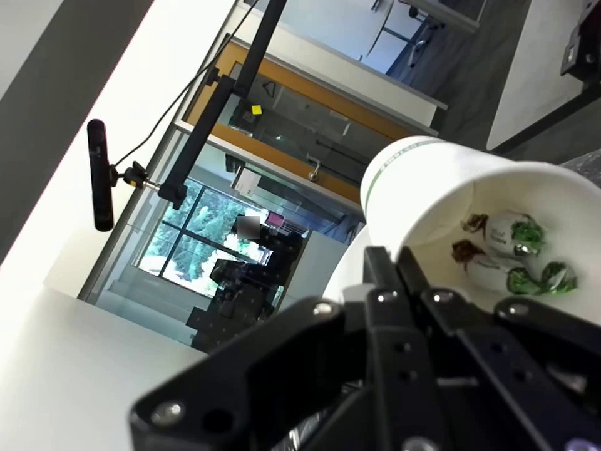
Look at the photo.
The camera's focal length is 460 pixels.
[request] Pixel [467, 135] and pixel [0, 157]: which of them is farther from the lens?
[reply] Pixel [467, 135].
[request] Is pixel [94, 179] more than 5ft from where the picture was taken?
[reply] No.
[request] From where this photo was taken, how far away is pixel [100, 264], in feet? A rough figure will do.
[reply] Around 12ft.
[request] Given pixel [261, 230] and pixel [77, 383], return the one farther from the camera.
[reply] Pixel [261, 230].
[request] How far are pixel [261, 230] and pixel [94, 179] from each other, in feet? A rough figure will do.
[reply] Around 11ft.
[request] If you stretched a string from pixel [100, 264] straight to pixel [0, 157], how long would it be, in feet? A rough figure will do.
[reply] Around 6ft.
